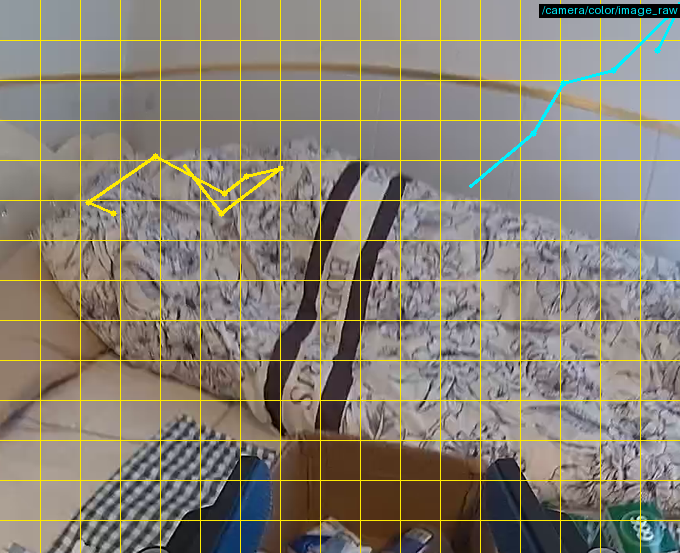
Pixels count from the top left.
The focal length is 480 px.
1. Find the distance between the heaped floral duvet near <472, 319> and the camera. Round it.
Close to 0.84 m.
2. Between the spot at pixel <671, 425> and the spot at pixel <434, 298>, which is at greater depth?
The spot at pixel <434, 298> is more distant.
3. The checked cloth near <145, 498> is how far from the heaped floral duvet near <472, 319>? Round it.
Approximately 0.61 m.
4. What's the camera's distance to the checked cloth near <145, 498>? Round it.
Roughly 0.54 m.
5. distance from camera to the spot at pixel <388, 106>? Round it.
Depth: 1.31 m.
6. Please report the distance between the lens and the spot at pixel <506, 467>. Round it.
Approximately 0.10 m.
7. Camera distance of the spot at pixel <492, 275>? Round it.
About 0.88 m from the camera.
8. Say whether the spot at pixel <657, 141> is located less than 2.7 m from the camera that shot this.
Yes
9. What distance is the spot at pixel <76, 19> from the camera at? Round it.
It's about 1.25 m away.
